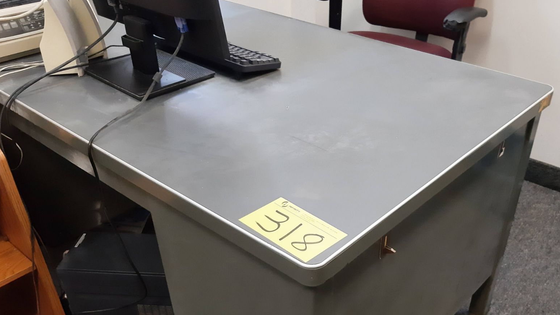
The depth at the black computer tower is 1.98 m.
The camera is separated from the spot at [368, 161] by 1.47 m.
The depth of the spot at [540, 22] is 2.69 m.
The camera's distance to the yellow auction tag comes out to 1.30 m.
